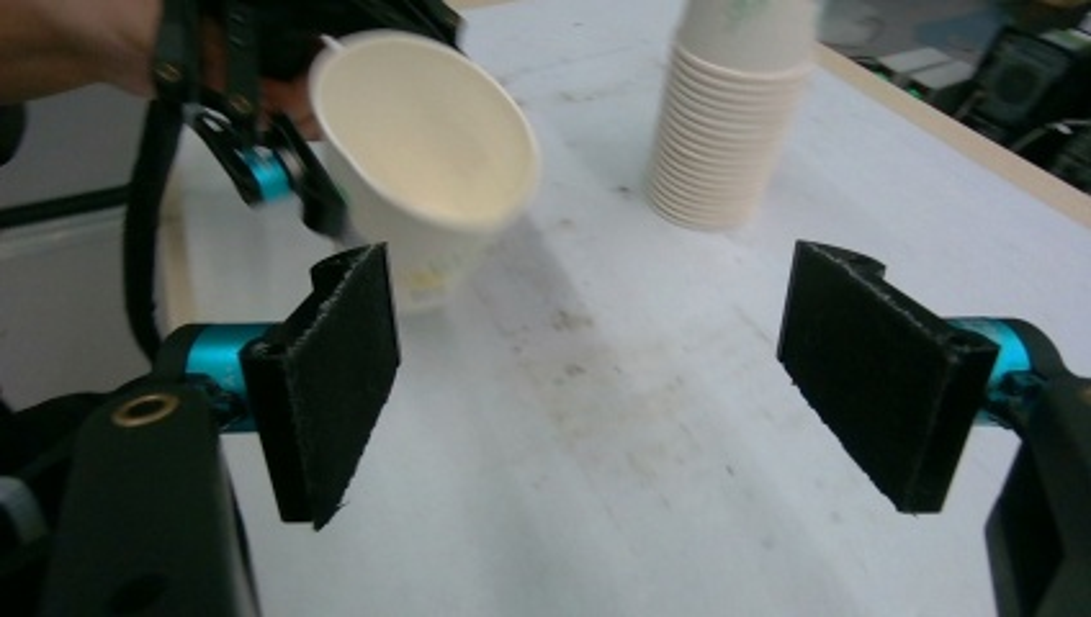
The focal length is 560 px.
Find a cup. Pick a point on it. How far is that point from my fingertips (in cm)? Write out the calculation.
Where the fingertips would meet: pixel (588, 340), depth ≈ 11.2 cm
Cup: pixel (433, 165), depth ≈ 19.5 cm
Forward = object depth - fingertip depth = 19.5 - 11.2 = 8.3 cm
Right of the fingertips ≈ -4.8 cm
Down from the fingertips ≈ -5.6 cm
Distance = sqrt(forward^2 + right^2 + down^2) = sqrt(8.3^2 + (-4.8)^2 + (-5.6)^2) = 11.1 cm
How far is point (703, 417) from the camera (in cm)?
25.8
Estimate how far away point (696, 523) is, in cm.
22.7
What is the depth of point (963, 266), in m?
0.326
